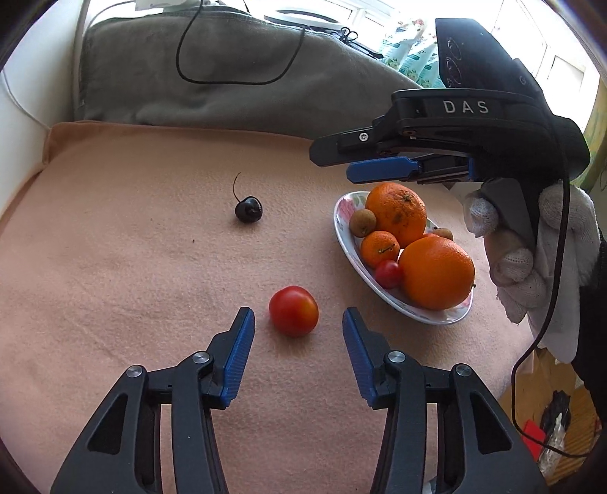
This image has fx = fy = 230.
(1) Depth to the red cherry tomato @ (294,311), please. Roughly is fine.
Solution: It's about 140 millimetres away.
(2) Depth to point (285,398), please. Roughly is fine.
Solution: It's about 121 millimetres away.
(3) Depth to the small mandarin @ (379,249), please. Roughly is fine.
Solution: It's about 199 millimetres away.
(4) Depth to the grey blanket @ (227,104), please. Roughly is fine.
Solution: It's about 267 millimetres away.
